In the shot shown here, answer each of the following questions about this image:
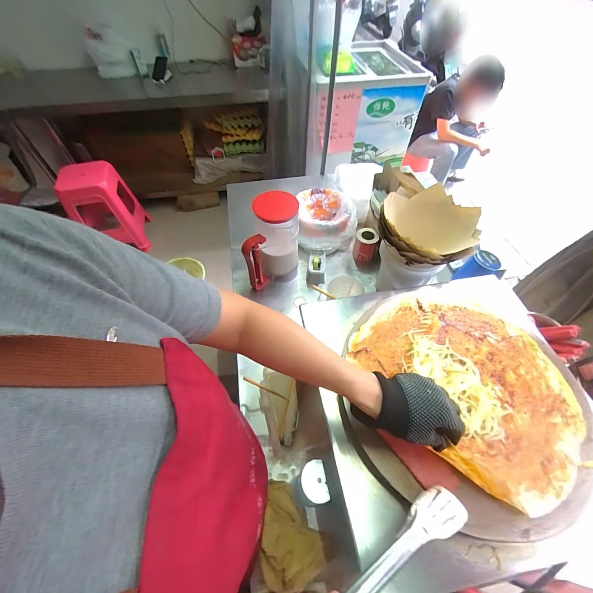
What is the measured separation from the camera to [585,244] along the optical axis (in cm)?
88.4

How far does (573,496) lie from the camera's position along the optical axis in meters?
0.379

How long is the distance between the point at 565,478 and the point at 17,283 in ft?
2.122

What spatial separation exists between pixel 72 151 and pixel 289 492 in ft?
8.041

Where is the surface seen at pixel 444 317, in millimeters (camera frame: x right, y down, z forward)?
(291, 42, 544)

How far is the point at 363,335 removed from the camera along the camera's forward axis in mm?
523

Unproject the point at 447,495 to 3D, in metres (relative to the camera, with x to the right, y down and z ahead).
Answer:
(0.198, 0.261, 0.364)

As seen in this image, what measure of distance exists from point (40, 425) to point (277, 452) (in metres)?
0.527

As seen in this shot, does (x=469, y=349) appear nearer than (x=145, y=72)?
Yes

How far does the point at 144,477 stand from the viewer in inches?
8.14

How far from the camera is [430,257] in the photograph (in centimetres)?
61.2

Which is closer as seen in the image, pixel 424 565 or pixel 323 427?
pixel 424 565

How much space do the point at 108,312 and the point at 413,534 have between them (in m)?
0.411

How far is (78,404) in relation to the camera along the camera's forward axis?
179 millimetres

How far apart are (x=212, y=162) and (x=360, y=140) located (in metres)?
1.182

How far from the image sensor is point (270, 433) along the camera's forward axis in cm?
63.0

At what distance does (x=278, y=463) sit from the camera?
1.924 feet

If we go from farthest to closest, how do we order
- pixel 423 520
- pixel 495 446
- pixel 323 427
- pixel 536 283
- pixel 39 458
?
pixel 536 283 → pixel 323 427 → pixel 495 446 → pixel 423 520 → pixel 39 458

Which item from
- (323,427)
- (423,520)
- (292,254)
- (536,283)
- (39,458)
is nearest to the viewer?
(39,458)

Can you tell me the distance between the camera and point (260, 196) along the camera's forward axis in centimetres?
71.0

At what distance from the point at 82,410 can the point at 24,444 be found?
0.031 metres

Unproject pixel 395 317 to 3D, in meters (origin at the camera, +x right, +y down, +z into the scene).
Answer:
(0.194, 0.041, 0.544)

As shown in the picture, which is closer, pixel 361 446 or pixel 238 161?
pixel 361 446
